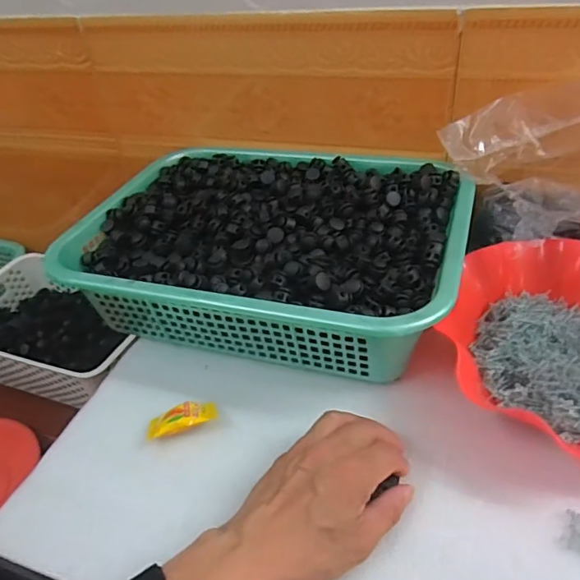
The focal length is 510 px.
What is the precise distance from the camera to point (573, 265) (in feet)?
1.630

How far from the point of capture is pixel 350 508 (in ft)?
1.068

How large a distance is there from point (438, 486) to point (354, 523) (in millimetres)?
89

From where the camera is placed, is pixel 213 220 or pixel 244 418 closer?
pixel 244 418

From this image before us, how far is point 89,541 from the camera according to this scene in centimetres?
37.6

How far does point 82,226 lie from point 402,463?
0.395 metres

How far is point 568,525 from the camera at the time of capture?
350 mm

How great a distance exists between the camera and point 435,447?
41.5cm

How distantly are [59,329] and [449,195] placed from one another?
1.935 ft

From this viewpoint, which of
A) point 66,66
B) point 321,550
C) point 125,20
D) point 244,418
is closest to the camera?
point 321,550

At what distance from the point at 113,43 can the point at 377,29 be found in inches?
13.07

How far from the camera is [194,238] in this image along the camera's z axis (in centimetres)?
53.6

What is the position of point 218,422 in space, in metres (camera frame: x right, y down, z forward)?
(-0.062, 0.116, 0.449)

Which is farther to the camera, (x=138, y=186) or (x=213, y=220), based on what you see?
(x=138, y=186)

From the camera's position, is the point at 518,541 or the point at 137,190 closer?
the point at 518,541

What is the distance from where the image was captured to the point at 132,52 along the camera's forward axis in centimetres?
63.6

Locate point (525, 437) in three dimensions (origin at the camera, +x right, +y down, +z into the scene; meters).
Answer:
(0.189, 0.118, 0.412)

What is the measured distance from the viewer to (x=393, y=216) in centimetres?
51.7

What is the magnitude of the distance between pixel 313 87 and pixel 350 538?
1.538ft

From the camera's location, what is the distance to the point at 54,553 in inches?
14.49

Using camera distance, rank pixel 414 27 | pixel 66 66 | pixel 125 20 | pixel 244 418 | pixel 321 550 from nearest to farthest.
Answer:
pixel 321 550
pixel 244 418
pixel 414 27
pixel 125 20
pixel 66 66

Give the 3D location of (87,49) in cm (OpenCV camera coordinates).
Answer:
(-25.8, -30.6, 65.3)

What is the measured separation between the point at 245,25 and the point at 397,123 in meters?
0.200
